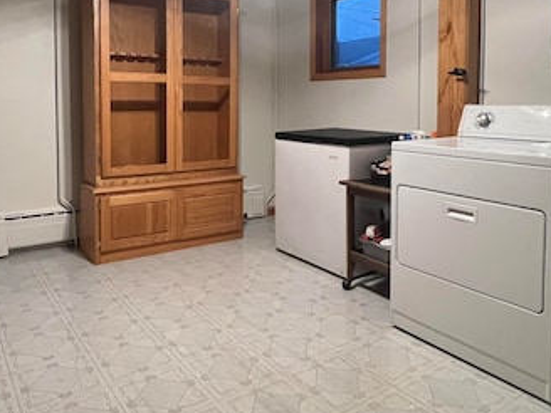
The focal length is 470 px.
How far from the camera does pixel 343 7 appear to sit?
152 inches

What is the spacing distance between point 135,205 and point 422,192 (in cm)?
201

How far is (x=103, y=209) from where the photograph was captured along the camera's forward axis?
10.5ft

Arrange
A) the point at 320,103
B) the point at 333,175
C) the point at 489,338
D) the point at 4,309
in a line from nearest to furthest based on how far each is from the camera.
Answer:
1. the point at 489,338
2. the point at 4,309
3. the point at 333,175
4. the point at 320,103

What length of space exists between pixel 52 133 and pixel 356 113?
236 cm

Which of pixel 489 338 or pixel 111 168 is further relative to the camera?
pixel 111 168

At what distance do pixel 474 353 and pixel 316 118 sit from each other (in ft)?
7.98

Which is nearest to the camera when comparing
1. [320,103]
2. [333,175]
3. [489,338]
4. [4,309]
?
[489,338]

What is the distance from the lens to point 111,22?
335cm

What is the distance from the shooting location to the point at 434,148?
213cm

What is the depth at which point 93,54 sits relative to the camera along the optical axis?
10.0 ft

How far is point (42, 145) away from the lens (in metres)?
3.37

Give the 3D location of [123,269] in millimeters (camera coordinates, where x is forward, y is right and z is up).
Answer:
(3192, -1027, -395)

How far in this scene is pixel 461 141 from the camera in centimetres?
238

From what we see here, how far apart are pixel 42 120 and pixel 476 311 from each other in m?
3.04

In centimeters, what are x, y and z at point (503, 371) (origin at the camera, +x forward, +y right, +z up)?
(206, 90, -63)

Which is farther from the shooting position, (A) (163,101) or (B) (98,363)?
(A) (163,101)

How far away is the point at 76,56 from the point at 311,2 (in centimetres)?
203

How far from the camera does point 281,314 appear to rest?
2578 millimetres

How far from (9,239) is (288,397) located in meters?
2.43

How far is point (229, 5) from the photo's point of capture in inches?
141

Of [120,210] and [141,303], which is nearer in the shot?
[141,303]

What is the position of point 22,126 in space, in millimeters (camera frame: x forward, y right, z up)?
(3268, -1853, 594)
